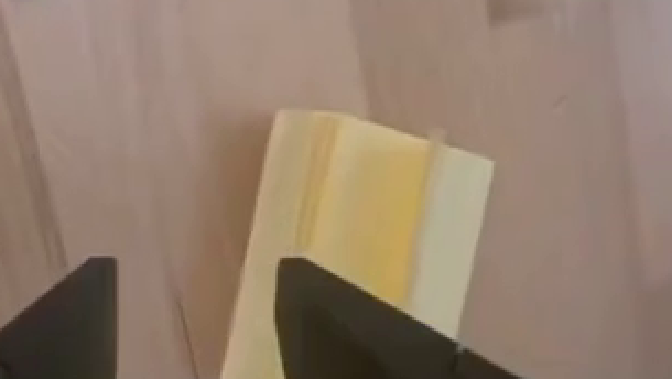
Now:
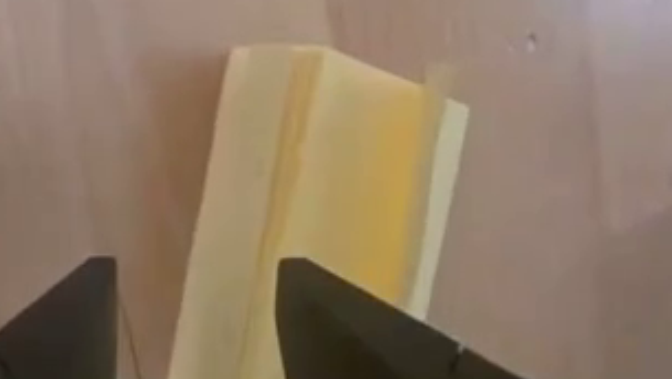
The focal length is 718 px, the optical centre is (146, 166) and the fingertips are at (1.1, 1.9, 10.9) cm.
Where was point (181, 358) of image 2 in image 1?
[230, 363]
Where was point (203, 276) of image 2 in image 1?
[248, 296]
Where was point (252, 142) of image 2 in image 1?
[293, 186]
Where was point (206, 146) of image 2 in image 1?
[254, 188]
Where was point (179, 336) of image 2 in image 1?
[230, 345]
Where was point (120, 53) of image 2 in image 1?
[186, 115]
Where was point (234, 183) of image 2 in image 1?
[278, 220]
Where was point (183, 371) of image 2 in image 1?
[231, 374]
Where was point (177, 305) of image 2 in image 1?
[230, 320]
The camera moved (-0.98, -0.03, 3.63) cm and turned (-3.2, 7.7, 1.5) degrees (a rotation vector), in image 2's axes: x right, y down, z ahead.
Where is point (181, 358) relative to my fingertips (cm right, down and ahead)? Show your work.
In image 1: (230, 363)
Lens distortion: small
Without the rotation = (230, 363) rotated by (3.2, -7.7, -1.5) degrees = (137, 318)
Disparity in x = 137 - 181 = -44 px
Pixels from centre = 137 - 146 = -9 px
Depth = (focal length · move right - pixels from centre · move ahead) / disparity = (718 · (-0.98) - (-9) · 3.63) / (-44) = (-703.64 - (-32.67)) / (-44) = -670.97 / (-44) = 15.2 cm
Right of the camera = (x - centre x) · depth / focal length = (181 - 146) · 15.2 / 718 = 0.7 cm
Down from the camera = (y - centre y) · depth / focal length = (358 - 166) · 15.2 / 718 = 4.1 cm
Offset = (right, down, depth) - fingertips = (0.7, 4.1, 15.2) - (1.1, 1.9, 10.9) = (-0.4, 2.2, 4.3) cm
Between the fingers? no
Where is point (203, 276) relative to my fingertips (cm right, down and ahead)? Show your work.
In image 1: (248, 296)
Lens distortion: small
Without the rotation = (248, 296) rotated by (3.2, -7.7, -1.5) degrees = (153, 252)
Disparity in x = 153 - 203 = -50 px
Pixels from centre = 153 - 146 = 7 px
Depth = (focal length · move right - pixels from centre · move ahead) / disparity = (718 · (-0.98) - 7 · 3.63) / (-50) = (-703.64 - 25.41) / (-50) = -729.05 / (-50) = 14.6 cm
Right of the camera = (x - centre x) · depth / focal length = (203 - 146) · 14.6 / 718 = 1.2 cm
Down from the camera = (y - centre y) · depth / focal length = (276 - 166) · 14.6 / 718 = 2.2 cm
Offset = (right, down, depth) - fingertips = (1.2, 2.2, 14.6) - (1.1, 1.9, 10.9) = (0.1, 0.3, 3.7) cm
Between the fingers? no
